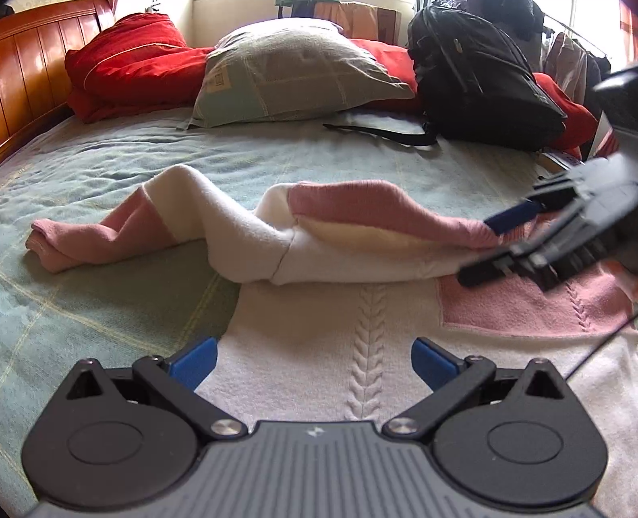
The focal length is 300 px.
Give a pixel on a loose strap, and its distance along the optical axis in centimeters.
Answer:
(379,132), 49.7 centimeters

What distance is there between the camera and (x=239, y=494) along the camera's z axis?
0.119 feet

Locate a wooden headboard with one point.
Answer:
(24,73)

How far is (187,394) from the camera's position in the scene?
2.76 inches

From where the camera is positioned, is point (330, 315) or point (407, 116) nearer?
point (330, 315)

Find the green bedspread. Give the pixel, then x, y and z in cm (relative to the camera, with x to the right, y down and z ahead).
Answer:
(117, 287), at (-17.4, 2.3, 21.6)

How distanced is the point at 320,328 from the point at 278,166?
0.269 meters

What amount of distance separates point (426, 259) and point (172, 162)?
0.378 m

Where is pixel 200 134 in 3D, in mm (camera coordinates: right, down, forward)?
(-217, -231, 490)

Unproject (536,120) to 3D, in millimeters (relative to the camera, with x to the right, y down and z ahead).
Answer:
(452, -291, 452)

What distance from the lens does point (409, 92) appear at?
1.736 feet

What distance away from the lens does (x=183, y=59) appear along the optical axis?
0.693 m

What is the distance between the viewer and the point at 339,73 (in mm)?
514

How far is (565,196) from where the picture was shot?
16.7 cm

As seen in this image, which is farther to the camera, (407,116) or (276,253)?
(407,116)

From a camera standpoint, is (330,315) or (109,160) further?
(109,160)

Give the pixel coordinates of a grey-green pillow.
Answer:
(294, 73)

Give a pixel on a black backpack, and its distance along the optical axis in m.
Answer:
(479,73), 0.427 m

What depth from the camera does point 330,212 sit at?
21.9 centimetres

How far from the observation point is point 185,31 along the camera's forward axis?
170.4 centimetres

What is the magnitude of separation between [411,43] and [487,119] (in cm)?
27.7

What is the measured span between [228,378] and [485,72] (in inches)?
24.82
